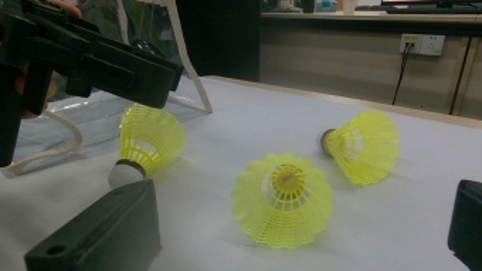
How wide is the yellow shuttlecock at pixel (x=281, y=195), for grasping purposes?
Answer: 6.1 cm
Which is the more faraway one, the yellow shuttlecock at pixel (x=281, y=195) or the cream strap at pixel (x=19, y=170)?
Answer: the cream strap
